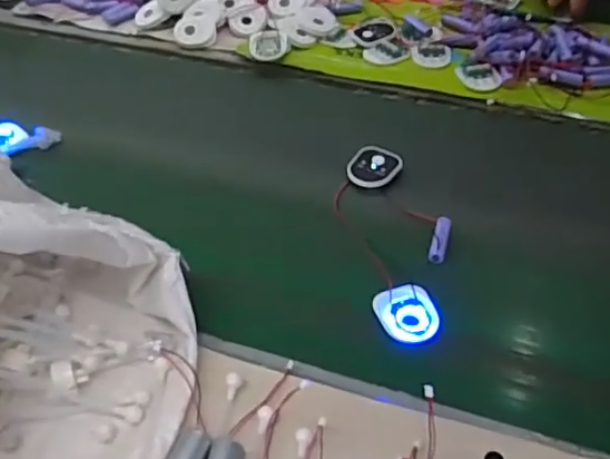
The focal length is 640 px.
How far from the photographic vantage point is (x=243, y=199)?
68.9 centimetres

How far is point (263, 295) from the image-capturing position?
0.67 m

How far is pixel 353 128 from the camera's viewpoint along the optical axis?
75.9 centimetres

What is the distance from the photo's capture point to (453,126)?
769 mm

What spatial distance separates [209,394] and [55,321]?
0.485 ft

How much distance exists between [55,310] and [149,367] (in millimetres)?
109

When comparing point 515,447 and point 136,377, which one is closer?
point 515,447

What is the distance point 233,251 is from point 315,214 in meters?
0.10

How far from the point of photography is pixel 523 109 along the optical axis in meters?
0.76

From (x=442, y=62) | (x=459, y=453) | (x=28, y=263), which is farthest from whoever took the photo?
(x=442, y=62)

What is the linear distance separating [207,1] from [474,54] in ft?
1.27

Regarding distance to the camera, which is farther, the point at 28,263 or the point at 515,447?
the point at 28,263

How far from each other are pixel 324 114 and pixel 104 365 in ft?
1.36

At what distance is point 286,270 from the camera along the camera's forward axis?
66.5 centimetres

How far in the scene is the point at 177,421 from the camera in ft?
1.55

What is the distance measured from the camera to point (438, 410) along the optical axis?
0.49 meters

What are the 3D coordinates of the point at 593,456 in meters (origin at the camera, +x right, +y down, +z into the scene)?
(0.204, 0.160, 0.453)

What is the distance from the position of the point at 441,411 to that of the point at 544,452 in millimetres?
76

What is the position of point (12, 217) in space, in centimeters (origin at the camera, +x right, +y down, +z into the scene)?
(-19.1, -0.8, 41.9)

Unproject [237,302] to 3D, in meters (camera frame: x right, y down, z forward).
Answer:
(-0.070, 0.076, 0.671)

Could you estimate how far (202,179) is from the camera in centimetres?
70.8

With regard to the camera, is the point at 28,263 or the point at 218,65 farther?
the point at 218,65

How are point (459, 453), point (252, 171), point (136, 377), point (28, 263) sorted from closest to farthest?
point (459, 453) → point (136, 377) → point (28, 263) → point (252, 171)
